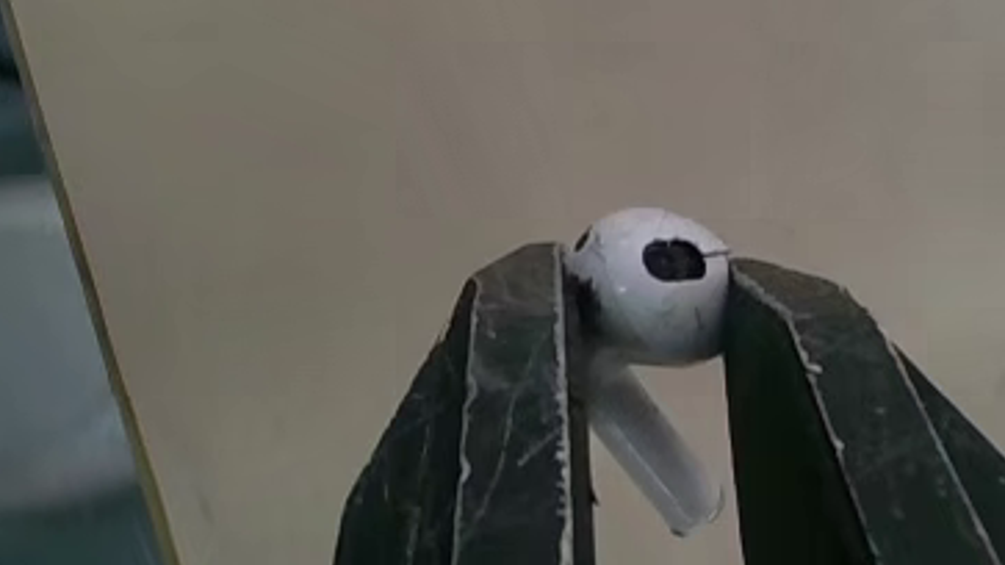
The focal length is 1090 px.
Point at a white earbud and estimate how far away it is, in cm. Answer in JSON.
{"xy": [649, 270], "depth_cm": 9.2}
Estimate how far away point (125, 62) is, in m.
0.127
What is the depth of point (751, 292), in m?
0.087
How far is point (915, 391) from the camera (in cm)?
7.2
